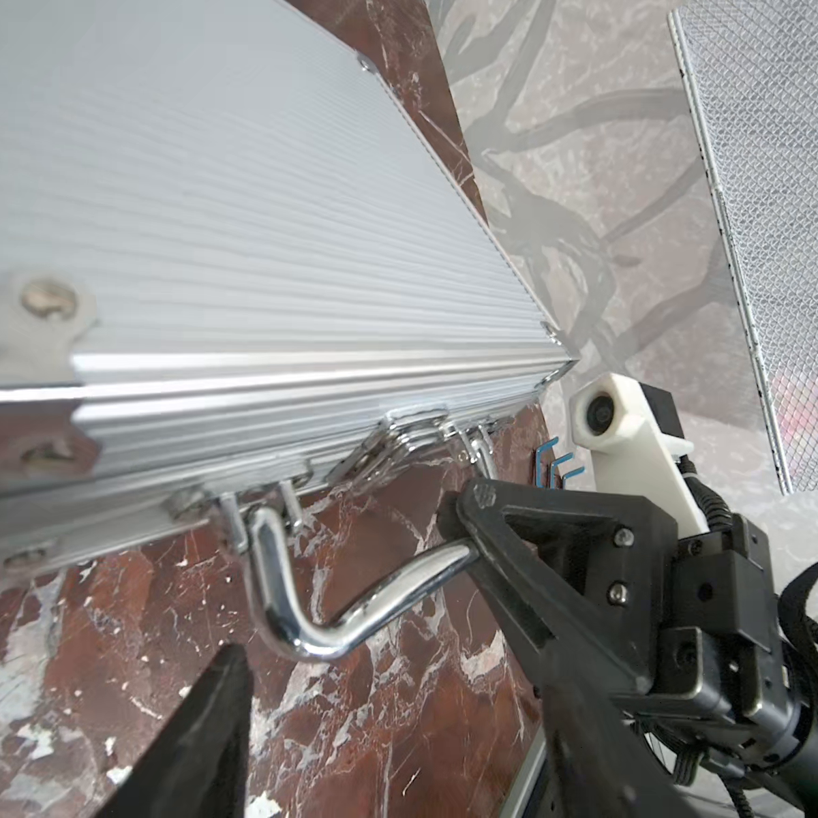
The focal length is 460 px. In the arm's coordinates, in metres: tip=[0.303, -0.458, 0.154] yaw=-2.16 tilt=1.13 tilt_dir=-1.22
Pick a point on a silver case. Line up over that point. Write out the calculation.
Silver case: at (179, 265)
Spot straight below the gripper: (137, 631)
Offset right in the picture: about -0.057 m (measured in the arm's xy plane; from this camera angle, the point appears right of the landing spot)
Offset up in the picture: about 0.063 m
Picture right, in the arm's axes = (cos(yaw), sin(yaw)) = (cos(-2.16), sin(-2.16)) = (-0.556, -0.831)
Picture up, in the arm's axes = (-sin(yaw), cos(yaw)) = (0.831, -0.556)
Move = offset right * picture right + offset up * picture up = -0.057 * (-0.556, -0.831) + 0.063 * (0.831, -0.556) = (0.084, 0.012) m
Target = tip + move = (0.303, -0.458) + (0.084, 0.012) = (0.387, -0.446) m
Distance to move = sqrt(0.084^2 + 0.012^2) = 0.085 m
Lined up before the move (within 0.02 m)? 0.085 >= 0.02, so no
